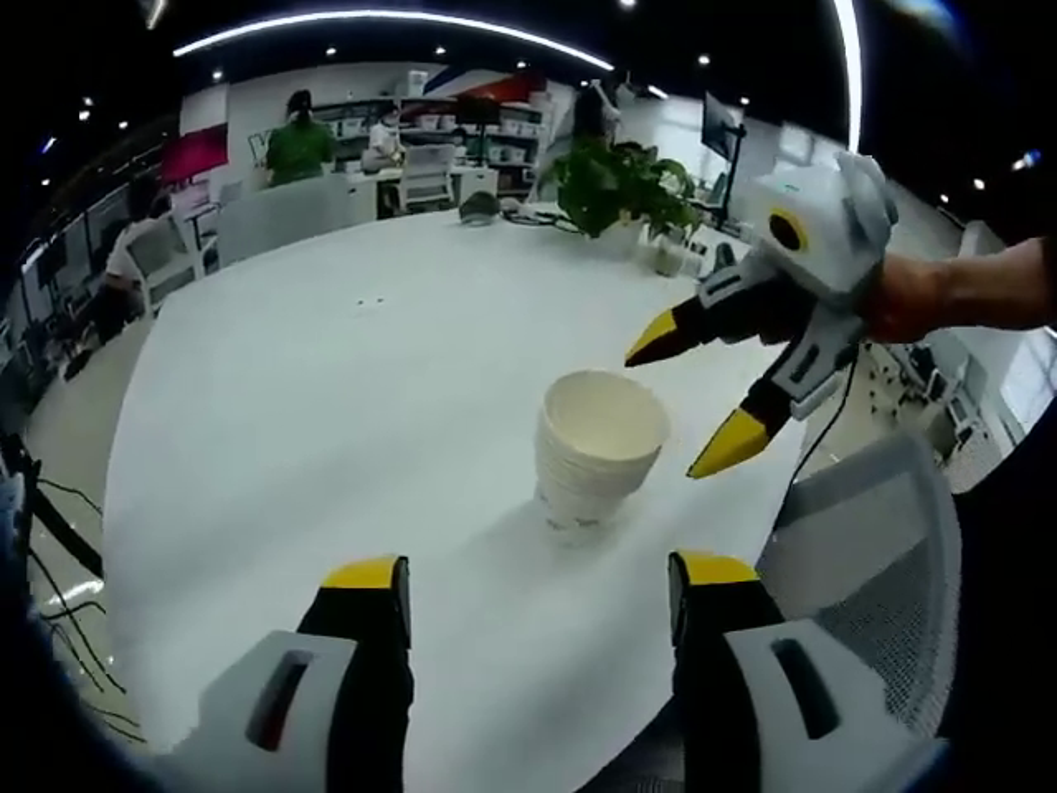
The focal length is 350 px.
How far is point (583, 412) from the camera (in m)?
0.232
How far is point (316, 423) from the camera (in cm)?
31.0
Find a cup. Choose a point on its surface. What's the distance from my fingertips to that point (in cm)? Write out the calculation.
Where the fingertips would meet: at (532, 533), depth ≈ 12.4 cm
Cup: at (603, 430), depth ≈ 22.9 cm
Forward = object depth − fingertip depth = 22.9 − 12.4 = 10.5 cm
Right of the fingertips ≈ 4.5 cm
Down from the fingertips ≈ -2.9 cm
Distance = √(forward² + right² + down²) = √(10.5² + 4.5² + (-2.9)²) = 11.8 cm
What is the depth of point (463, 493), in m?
0.279
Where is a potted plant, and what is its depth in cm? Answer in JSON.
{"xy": [611, 185], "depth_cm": 64.4}
